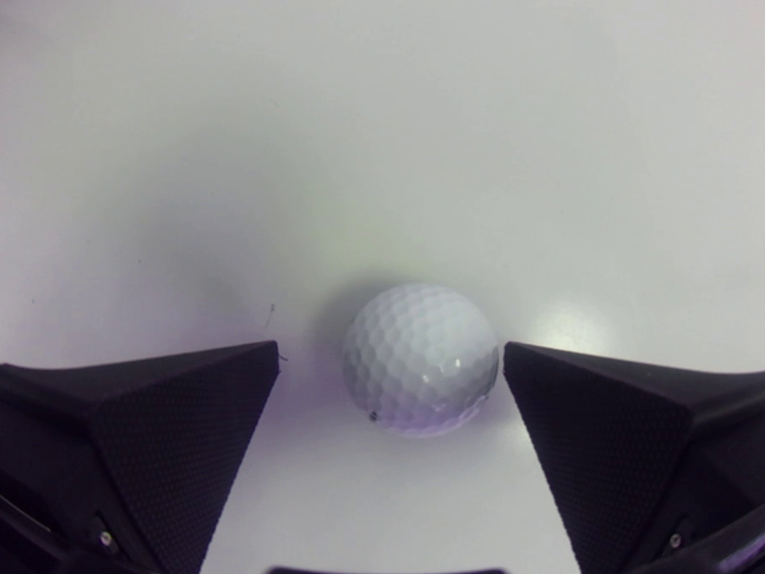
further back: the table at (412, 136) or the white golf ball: the table
